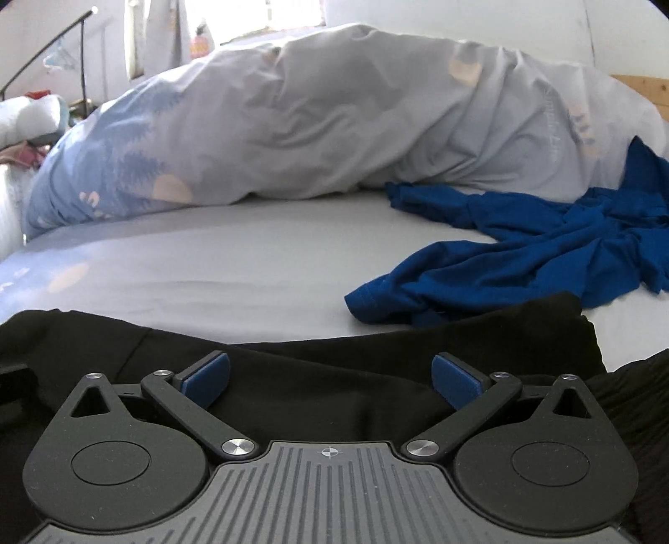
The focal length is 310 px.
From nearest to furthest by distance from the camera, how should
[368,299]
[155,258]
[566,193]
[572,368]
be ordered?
1. [572,368]
2. [368,299]
3. [155,258]
4. [566,193]

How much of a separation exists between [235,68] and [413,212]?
1.311ft

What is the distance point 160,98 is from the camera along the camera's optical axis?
1.527 ft

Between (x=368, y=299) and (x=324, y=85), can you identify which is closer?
(x=368, y=299)

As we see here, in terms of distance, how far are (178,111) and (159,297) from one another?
385 mm

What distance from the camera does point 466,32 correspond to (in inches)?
31.18

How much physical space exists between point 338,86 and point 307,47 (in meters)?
0.10

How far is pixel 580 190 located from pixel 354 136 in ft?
1.37

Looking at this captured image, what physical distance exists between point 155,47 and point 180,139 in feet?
2.97

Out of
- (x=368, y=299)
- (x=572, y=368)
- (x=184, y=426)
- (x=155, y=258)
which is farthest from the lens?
(x=155, y=258)

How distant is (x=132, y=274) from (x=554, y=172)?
668 mm

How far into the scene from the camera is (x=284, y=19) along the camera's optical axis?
911mm

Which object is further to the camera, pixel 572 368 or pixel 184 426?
pixel 572 368

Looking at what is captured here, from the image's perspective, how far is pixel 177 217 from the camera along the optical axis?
1.576 feet

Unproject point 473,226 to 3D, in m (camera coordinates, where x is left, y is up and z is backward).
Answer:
(-0.177, 0.067, -0.359)

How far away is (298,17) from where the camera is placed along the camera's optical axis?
0.90 metres

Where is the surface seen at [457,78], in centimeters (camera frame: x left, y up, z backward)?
(-22.8, 36.4, -44.8)

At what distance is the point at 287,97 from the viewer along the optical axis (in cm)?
43.7

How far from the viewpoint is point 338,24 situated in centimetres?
86.6

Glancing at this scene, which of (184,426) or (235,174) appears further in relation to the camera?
(235,174)

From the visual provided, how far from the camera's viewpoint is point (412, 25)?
822 mm

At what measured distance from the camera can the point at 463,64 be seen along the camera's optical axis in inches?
17.88

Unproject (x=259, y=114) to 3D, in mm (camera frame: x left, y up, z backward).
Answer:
(112, 262, -440)
